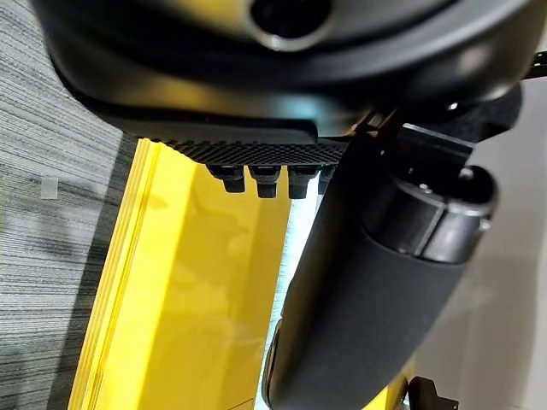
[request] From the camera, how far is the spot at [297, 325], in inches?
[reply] 3.3 inches
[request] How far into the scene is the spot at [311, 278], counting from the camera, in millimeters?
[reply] 77 millimeters
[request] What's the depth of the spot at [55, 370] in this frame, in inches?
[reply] 21.0 inches
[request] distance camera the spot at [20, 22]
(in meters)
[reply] 0.444 meters
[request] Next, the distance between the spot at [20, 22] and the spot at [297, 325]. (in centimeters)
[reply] 71.2 centimeters
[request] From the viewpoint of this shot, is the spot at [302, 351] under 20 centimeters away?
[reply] yes
